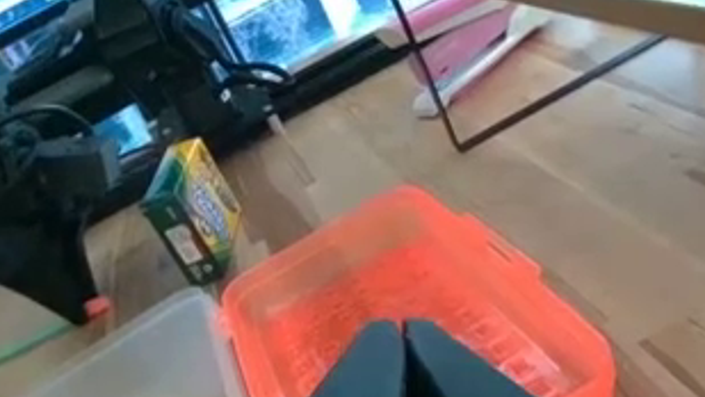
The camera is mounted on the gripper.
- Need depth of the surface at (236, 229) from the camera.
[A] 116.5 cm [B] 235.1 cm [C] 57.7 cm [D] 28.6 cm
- [C] 57.7 cm
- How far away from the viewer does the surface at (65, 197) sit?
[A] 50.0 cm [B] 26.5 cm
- [A] 50.0 cm
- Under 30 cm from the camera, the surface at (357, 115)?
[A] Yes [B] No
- [B] No
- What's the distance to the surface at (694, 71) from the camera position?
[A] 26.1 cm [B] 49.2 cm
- [B] 49.2 cm
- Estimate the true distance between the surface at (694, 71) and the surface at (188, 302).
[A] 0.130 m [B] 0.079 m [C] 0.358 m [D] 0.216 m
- [C] 0.358 m
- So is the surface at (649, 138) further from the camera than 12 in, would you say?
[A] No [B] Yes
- [B] Yes
